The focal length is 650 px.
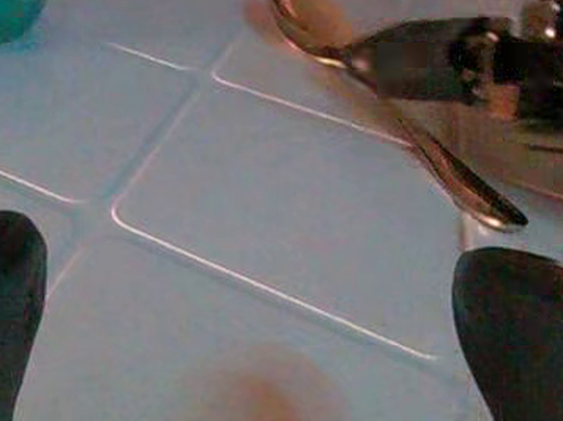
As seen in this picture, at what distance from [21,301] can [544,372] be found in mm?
68

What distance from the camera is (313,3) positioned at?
0.322 m

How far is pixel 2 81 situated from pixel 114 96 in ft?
0.144

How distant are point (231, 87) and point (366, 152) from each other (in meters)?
0.063

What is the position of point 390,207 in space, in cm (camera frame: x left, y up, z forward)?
(-3.4, 0.1, 21.1)

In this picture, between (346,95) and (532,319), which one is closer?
(532,319)

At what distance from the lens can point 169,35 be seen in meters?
0.296

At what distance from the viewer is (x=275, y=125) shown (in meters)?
0.241

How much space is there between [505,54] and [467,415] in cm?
12.1

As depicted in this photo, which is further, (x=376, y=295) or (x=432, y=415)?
(x=376, y=295)

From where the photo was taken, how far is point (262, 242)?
7.26 inches

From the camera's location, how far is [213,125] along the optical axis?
234 mm

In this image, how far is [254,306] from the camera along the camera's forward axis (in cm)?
16.3

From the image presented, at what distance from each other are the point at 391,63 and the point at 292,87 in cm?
4.6

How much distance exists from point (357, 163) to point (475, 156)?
0.050 metres

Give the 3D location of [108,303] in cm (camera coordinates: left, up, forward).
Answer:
(4.3, -2.3, 15.4)

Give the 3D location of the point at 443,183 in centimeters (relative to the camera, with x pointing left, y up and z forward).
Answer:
(-5.5, 0.9, 22.9)

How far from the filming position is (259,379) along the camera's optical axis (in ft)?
0.476

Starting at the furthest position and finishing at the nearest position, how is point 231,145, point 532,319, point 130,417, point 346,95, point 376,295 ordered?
point 346,95 > point 231,145 > point 376,295 > point 130,417 > point 532,319

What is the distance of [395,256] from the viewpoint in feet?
0.627

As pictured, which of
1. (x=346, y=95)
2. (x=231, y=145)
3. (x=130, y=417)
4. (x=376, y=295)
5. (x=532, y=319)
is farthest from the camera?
(x=346, y=95)

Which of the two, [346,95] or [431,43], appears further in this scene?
[346,95]

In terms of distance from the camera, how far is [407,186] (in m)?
0.223
